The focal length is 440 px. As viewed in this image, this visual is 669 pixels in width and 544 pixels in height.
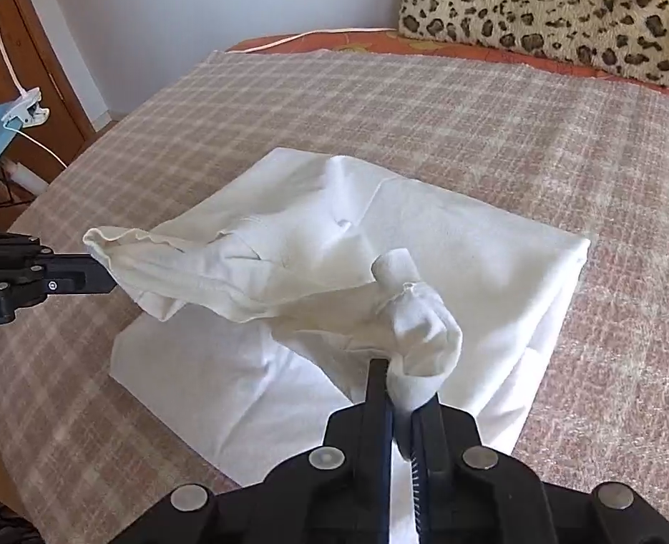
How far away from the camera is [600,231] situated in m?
0.236

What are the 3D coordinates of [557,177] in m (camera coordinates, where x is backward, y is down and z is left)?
(-0.274, -0.065, -0.154)

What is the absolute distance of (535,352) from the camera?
19.8 centimetres

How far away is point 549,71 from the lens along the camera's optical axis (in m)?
0.384

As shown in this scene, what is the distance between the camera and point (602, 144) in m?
0.286

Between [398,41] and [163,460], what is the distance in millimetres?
529

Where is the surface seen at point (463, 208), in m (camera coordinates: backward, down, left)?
(-0.261, -0.039, -0.079)

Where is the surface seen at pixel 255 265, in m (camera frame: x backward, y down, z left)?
(-0.182, -0.002, 0.033)

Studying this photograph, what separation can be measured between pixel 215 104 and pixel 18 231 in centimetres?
31.8

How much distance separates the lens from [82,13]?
1.216 metres

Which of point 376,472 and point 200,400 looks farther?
point 200,400

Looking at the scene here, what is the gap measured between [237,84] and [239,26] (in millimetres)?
403

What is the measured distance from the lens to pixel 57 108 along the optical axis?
1.458 m

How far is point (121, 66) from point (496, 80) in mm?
1403

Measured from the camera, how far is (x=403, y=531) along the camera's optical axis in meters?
0.165

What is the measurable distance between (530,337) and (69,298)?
360 mm

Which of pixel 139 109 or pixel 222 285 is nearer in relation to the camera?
pixel 222 285

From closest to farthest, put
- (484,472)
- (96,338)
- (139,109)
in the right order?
(484,472) → (96,338) → (139,109)

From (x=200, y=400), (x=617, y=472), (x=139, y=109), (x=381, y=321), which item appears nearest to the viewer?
(x=381, y=321)

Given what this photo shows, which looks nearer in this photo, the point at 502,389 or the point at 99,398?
the point at 502,389

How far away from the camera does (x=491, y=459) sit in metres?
0.075

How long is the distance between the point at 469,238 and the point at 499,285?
38 millimetres

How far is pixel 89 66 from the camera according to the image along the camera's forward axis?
148.5 cm
